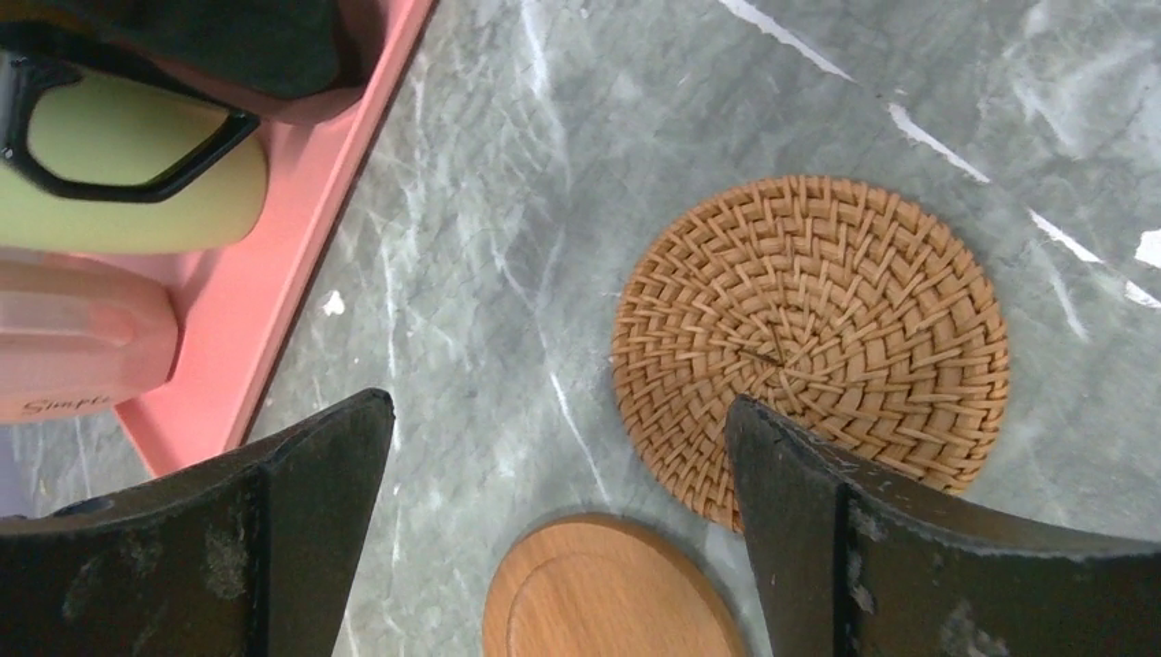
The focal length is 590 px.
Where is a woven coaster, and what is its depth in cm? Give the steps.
Pixel: (808, 300)
Edges: (615, 379), (998, 312)
Apparent size = √((998 - 615)² + (379 - 312)²) = 389 px
Actual size ≈ 9.7 cm
Distance from the camera = focal length × actual size / apparent size = 590 × 9.7 / 389 = 14.7 cm
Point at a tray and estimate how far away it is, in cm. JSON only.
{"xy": [236, 286], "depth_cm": 28.4}
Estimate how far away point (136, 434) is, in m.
0.309
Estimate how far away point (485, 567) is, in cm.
20.9
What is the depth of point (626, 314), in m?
0.177
